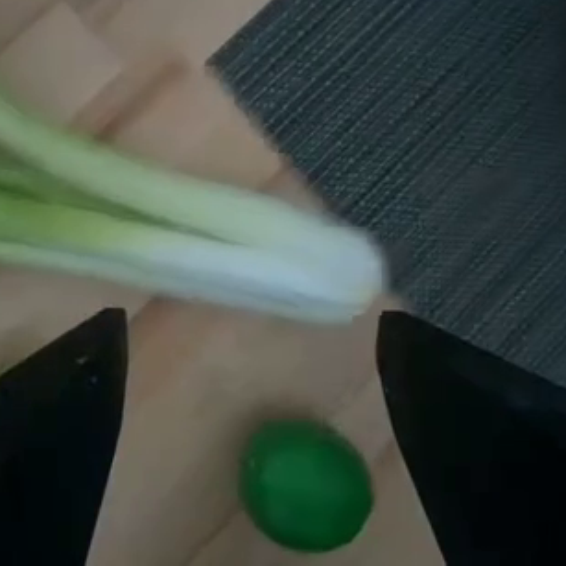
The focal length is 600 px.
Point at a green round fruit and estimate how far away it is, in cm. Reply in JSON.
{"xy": [305, 472], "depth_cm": 31.1}
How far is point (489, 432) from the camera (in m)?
0.07
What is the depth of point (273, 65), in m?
0.31
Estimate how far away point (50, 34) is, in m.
0.28
